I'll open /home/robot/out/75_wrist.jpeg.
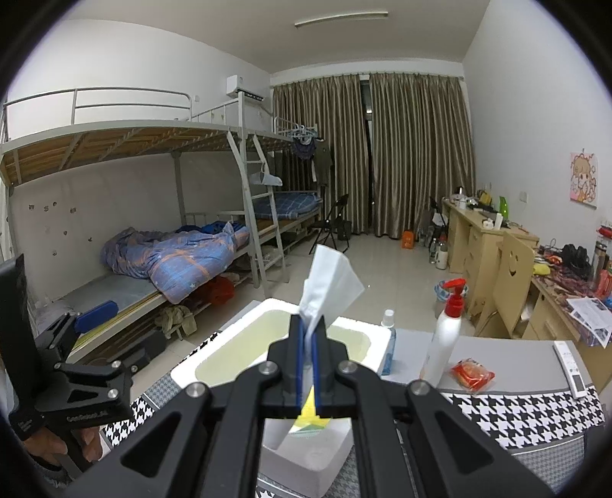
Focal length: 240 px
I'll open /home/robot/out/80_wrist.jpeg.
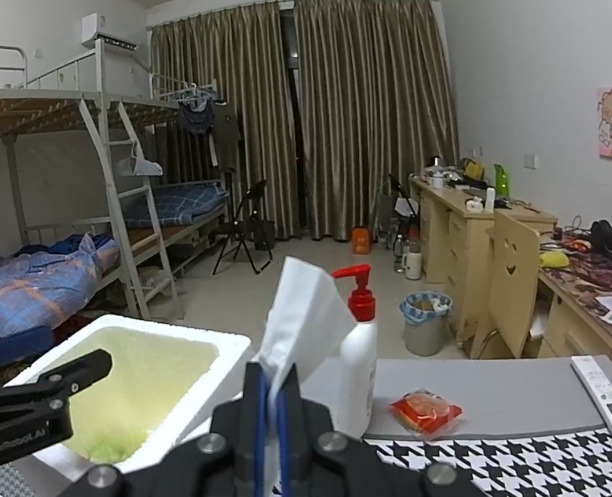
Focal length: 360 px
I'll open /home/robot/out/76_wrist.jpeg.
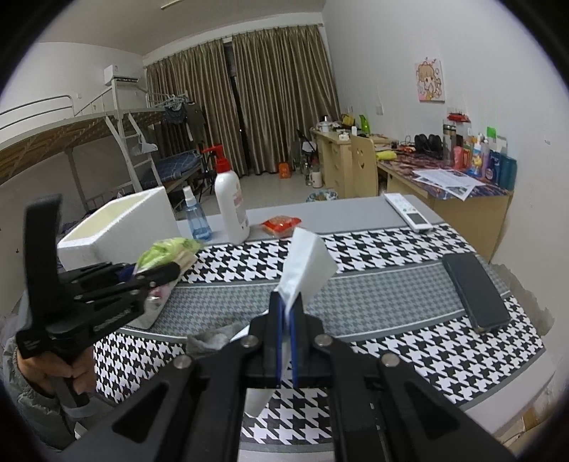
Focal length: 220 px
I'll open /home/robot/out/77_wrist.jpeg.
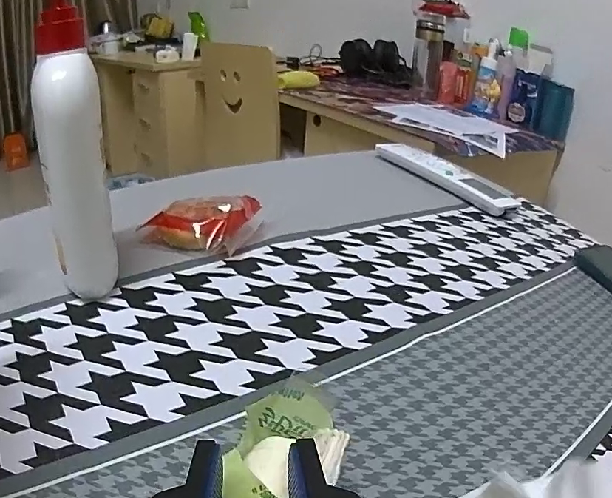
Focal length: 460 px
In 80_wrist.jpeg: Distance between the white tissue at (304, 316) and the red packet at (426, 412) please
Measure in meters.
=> 0.33
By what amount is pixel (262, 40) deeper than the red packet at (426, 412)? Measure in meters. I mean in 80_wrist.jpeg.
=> 3.02
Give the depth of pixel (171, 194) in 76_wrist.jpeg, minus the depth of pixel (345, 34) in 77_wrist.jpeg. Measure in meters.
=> 1.41
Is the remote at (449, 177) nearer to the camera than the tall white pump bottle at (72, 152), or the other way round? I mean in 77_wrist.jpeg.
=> tall white pump bottle
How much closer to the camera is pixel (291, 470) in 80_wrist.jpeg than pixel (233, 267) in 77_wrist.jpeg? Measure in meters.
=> 0.23
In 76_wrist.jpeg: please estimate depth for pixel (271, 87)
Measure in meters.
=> 2.97
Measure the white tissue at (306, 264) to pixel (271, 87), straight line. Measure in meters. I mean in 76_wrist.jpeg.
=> 3.85
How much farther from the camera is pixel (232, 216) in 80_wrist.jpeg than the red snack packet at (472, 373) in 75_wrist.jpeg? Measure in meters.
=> 3.63
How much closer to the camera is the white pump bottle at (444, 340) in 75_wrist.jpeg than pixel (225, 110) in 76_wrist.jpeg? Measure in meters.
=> 2.88
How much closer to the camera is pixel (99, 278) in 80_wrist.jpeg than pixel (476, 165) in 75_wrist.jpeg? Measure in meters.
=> 1.05
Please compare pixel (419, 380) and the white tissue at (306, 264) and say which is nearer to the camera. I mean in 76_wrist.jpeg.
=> pixel (419, 380)
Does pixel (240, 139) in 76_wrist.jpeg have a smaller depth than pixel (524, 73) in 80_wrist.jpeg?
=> nope
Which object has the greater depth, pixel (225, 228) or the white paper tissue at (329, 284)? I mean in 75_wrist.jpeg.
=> pixel (225, 228)
